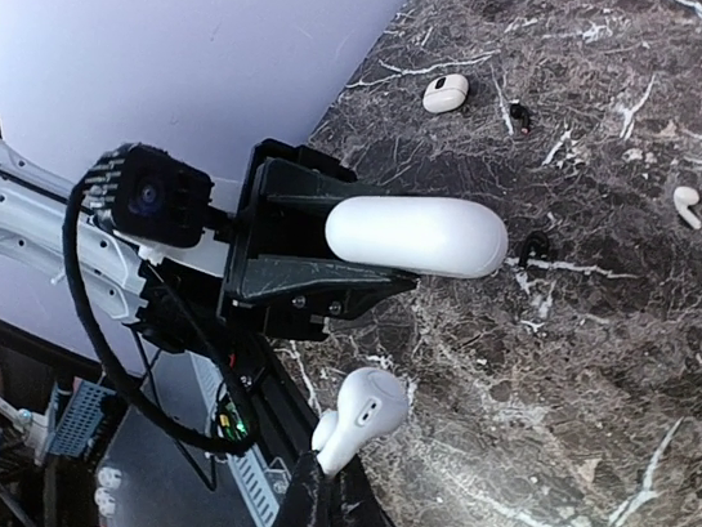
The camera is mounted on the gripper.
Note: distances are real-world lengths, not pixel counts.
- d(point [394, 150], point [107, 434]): 766 mm
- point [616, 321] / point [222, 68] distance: 620 mm
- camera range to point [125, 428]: 699 mm
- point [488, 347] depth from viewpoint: 310 mm
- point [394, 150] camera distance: 494 mm
